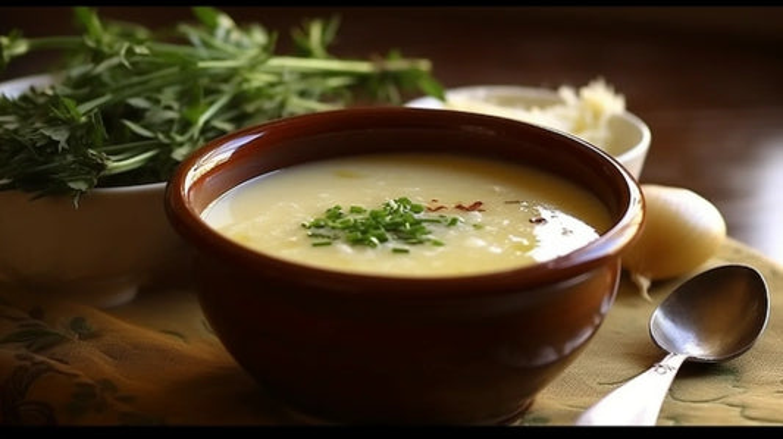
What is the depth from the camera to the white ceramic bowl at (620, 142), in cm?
69.6
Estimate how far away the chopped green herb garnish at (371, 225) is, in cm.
51.1
